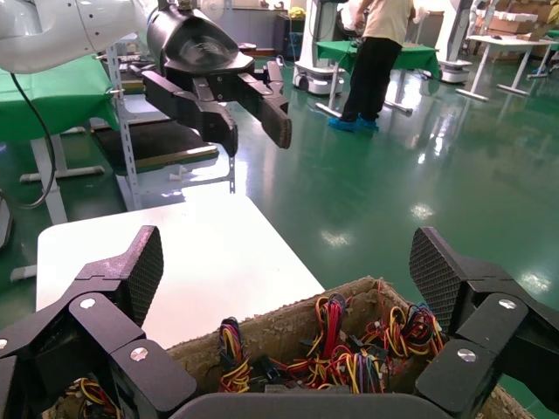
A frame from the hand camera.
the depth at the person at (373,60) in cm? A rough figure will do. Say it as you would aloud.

three hundred one centimetres

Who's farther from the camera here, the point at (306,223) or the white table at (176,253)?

the point at (306,223)

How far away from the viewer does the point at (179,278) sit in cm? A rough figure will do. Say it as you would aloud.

eighty-three centimetres

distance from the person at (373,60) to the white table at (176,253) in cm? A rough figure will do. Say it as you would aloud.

two hundred sixty-five centimetres

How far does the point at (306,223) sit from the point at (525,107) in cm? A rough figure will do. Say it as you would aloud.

three hundred nineteen centimetres

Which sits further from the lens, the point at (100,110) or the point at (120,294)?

the point at (100,110)

